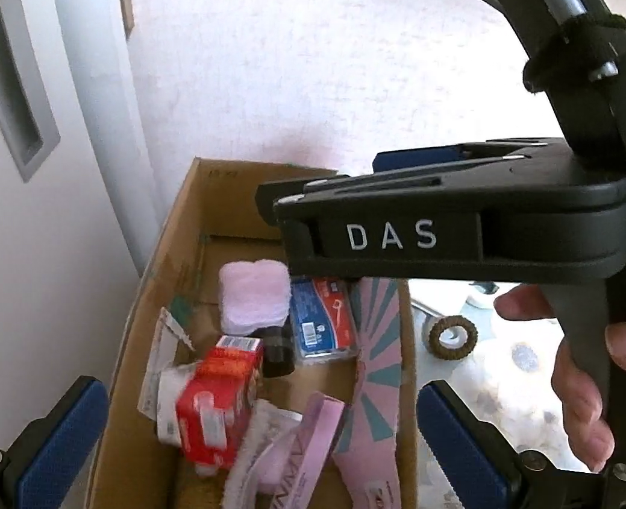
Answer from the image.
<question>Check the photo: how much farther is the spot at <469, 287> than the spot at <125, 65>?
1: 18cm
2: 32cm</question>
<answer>1</answer>
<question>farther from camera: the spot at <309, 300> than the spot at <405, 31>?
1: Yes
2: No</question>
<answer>1</answer>
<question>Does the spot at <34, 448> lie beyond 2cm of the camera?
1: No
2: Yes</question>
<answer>2</answer>
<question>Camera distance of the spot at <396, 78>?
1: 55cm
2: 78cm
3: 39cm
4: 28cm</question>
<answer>4</answer>
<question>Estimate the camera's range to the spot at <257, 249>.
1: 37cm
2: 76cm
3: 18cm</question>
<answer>1</answer>
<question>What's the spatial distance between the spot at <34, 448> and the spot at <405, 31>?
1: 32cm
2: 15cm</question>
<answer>1</answer>
